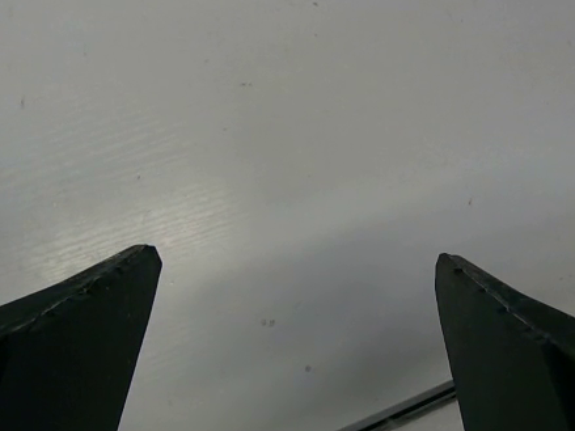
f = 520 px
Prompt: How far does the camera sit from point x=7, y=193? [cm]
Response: Looks like 32.9cm.

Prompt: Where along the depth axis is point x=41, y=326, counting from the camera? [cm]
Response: That's 9.2cm.

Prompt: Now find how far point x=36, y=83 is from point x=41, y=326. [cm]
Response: Somewhere around 29.0cm.

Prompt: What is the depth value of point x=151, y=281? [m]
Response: 0.151m, roughly.

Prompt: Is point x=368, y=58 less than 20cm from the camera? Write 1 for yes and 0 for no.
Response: 0

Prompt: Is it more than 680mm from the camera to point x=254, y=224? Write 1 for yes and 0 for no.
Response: 0

